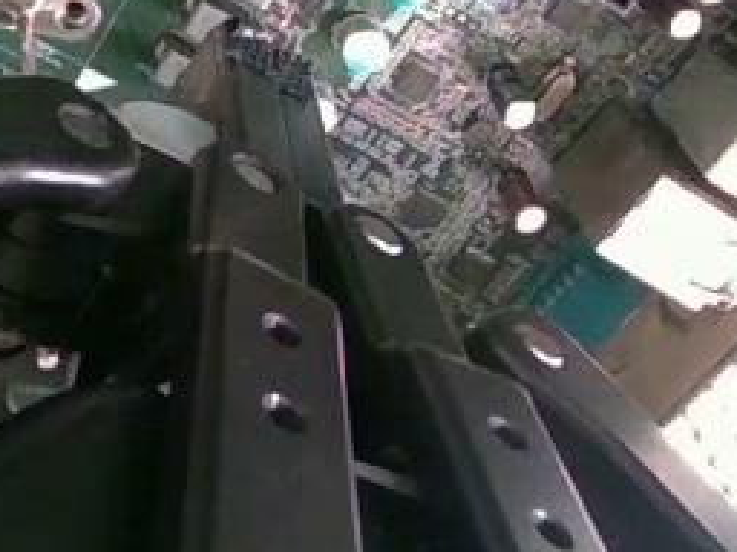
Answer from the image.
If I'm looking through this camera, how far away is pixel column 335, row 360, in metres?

The camera is 0.098 m from pixel column 335, row 360.

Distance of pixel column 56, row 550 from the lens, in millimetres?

Pixel column 56, row 550 sits about 73 mm away.

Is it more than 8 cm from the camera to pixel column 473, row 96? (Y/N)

Y

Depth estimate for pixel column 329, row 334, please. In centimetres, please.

It's 10.0 cm away.

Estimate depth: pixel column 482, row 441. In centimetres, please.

Maybe 9.6 cm.

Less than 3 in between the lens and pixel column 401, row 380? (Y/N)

N

